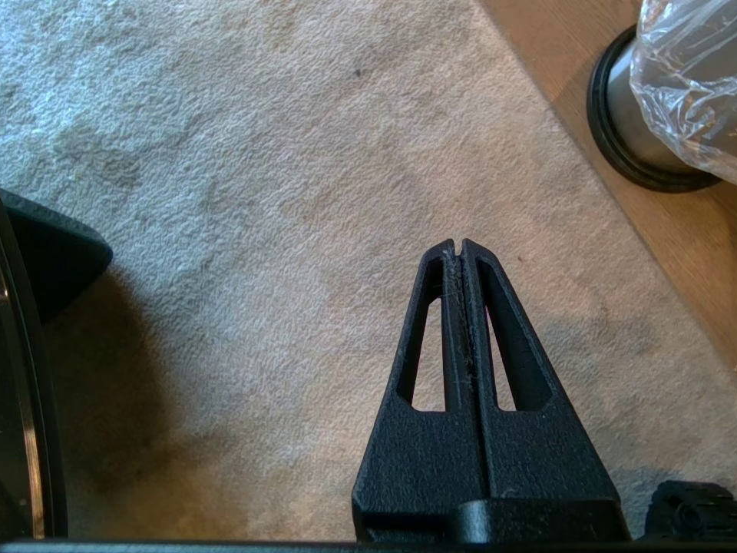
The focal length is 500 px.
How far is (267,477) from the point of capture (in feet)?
2.131

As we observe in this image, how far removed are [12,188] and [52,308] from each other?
18.2 centimetres

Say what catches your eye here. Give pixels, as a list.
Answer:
- trash bin (637, 130)

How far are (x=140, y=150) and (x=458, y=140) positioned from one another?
16.23 inches

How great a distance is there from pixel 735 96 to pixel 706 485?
0.475 meters

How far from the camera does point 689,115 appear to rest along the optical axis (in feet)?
1.245

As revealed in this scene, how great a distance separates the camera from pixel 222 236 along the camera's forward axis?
667mm

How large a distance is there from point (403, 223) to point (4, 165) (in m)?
0.523

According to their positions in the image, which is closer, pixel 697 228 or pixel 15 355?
pixel 15 355

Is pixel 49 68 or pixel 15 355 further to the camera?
pixel 49 68

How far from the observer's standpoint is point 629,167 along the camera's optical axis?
0.617m

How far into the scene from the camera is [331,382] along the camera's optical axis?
0.647m

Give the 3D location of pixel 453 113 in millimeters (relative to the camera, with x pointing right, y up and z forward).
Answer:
(111, 211, 650)

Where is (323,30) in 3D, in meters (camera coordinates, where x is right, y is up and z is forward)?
(-0.057, 0.321, 0.670)

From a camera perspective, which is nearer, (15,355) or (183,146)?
(15,355)

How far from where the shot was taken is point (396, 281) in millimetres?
646

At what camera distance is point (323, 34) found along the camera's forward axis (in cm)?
67.0

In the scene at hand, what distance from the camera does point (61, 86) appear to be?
0.694 metres
